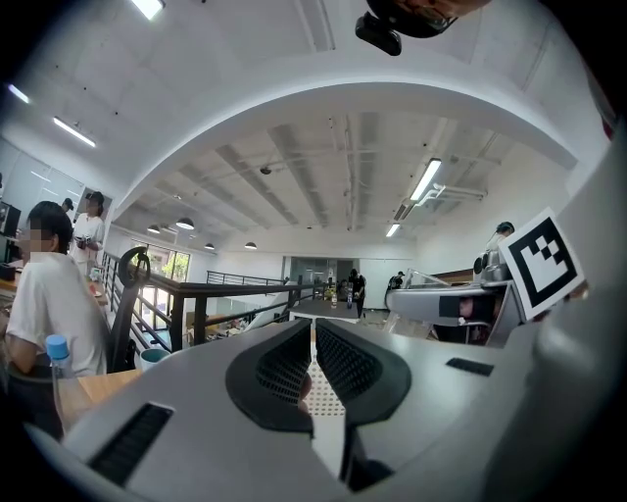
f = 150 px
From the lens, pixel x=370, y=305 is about 5.05m away.
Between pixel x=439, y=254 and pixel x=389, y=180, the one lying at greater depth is pixel x=439, y=254.
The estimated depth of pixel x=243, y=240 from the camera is 6.50m.
